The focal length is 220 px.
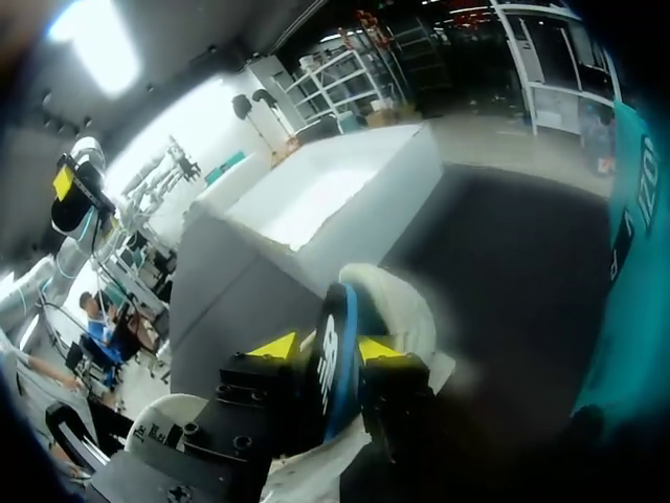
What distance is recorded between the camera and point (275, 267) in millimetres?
398

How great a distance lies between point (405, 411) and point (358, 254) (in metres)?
0.20

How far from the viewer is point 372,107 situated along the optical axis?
2.99 m

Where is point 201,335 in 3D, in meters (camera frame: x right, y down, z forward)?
(-0.256, 0.168, 0.372)

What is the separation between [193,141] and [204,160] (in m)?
0.46

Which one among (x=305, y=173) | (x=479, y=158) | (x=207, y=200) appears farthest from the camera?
(x=479, y=158)

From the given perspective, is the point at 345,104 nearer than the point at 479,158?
No

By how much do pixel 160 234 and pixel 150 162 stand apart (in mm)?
2849

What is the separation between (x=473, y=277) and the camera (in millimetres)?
194

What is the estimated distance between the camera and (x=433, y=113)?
2601 mm

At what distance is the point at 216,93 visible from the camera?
3079 mm

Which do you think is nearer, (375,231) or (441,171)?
(375,231)

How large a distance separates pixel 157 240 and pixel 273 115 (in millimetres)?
3250

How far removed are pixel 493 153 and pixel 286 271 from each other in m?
2.08

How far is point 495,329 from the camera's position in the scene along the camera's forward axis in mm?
148

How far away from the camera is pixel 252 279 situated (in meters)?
0.41

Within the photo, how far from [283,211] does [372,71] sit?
2907 millimetres

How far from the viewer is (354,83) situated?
281.3 cm

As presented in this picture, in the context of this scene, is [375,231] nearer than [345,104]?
Yes

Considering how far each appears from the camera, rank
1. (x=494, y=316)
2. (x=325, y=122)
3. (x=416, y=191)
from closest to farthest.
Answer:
(x=494, y=316), (x=416, y=191), (x=325, y=122)

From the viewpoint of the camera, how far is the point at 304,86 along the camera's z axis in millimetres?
3593

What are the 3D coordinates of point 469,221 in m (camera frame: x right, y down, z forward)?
(0.182, -0.040, 0.242)

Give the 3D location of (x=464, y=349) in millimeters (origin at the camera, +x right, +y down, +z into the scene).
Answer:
(119, 85, 154)
